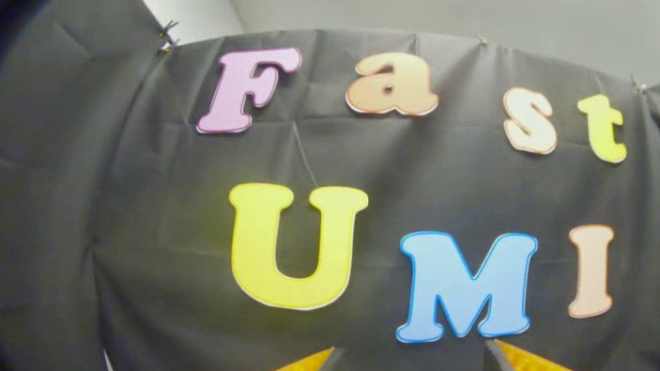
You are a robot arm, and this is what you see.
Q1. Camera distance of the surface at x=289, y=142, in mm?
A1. 683 mm.

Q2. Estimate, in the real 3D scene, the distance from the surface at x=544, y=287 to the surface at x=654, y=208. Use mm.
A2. 440 mm.

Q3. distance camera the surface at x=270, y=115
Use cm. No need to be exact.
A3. 70 cm.

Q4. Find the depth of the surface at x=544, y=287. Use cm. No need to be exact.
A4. 53 cm.

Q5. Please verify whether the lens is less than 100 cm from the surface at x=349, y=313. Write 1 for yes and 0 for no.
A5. 1

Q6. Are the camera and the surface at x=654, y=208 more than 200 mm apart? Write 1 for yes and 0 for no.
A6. 1

